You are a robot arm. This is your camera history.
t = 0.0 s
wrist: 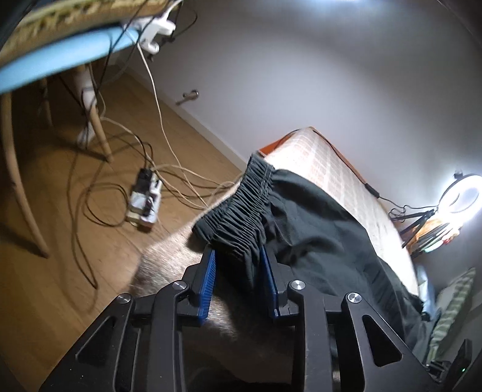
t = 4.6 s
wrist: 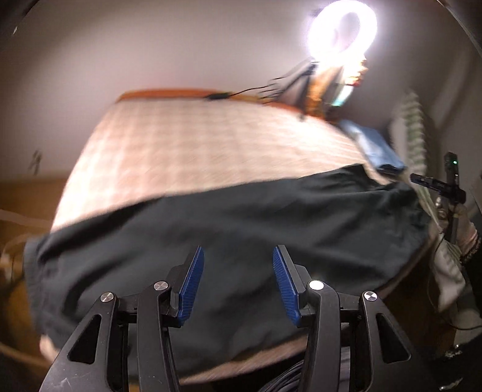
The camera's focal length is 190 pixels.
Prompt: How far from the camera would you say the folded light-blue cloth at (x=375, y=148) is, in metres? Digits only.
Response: 0.504

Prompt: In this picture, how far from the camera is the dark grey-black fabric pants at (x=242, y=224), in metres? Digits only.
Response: 0.218

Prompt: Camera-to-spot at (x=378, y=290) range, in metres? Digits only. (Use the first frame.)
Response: 0.168

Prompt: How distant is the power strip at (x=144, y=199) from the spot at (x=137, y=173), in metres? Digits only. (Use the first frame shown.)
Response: 0.135

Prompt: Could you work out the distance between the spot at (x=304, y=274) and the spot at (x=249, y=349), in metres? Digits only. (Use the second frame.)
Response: 0.120

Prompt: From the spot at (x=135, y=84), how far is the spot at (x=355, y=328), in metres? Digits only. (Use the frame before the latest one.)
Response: 1.063

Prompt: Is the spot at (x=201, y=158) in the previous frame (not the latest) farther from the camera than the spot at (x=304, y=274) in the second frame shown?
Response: yes

